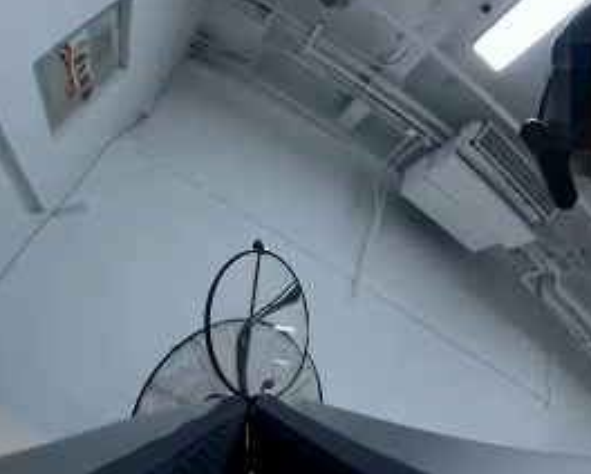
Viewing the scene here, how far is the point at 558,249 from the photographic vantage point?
8.673ft

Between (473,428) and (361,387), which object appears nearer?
(361,387)

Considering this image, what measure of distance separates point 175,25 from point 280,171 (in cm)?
115.7

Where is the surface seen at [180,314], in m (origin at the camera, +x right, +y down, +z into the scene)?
(-0.612, 0.422, 1.725)

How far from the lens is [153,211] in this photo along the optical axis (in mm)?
1828

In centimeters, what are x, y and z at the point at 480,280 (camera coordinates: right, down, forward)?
(164.0, 38.7, 287.9)

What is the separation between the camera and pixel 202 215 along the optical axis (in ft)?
6.420

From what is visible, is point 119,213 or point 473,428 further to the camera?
point 473,428

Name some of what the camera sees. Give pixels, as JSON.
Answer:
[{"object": "thin wire glasses", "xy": [256, 325]}]

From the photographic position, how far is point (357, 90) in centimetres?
222.6

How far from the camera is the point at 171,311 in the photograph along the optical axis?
170.6cm

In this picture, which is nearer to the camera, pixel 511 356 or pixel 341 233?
pixel 341 233

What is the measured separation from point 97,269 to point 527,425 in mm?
3718

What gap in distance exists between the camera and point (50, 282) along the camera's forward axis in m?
1.449

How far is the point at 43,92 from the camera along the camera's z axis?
39.78 inches

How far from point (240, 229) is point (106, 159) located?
3.021ft

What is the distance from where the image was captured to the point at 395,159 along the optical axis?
2.618 metres

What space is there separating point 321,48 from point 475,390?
9.095 feet
